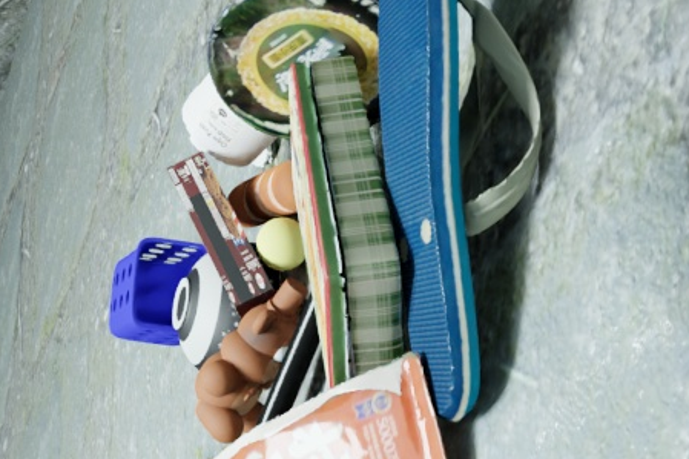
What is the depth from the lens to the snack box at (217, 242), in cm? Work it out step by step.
Edge pixels: (186, 157), (258, 305)
Actual size across the line of sight ≈ 12.7 cm
Apparent size = √((258 - 186)² + (305 - 157)²) = 165 px
Focal length ≈ 1410 px
Distance from the camera = focal length · actual size / apparent size = 1410 · 12.7 / 165 = 108.5 cm
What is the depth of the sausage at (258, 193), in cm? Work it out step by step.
Edge pixels: (228, 200), (293, 184)
Actual size across the line of sight ≈ 5.2 cm
Apparent size = √((293 - 228)² + (200 - 184)²) = 67 px
Distance from the camera = focal length · actual size / apparent size = 1410 · 5.2 / 67 = 109.4 cm
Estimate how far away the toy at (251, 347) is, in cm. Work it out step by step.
Edge pixels: (293, 272), (225, 444)
Actual size across the line of sight ≈ 13.7 cm
Apparent size = √((293 - 225)² + (444 - 272)²) = 185 px
Distance from the camera = focal length · actual size / apparent size = 1410 · 13.7 / 185 = 104.4 cm
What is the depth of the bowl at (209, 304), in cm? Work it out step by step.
Edge pixels: (207, 255), (195, 367)
Actual size across the line of sight ≈ 9.2 cm
Apparent size = √((207 - 195)² + (367 - 255)²) = 113 px
Distance from the camera = focal length · actual size / apparent size = 1410 · 9.2 / 113 = 114.8 cm
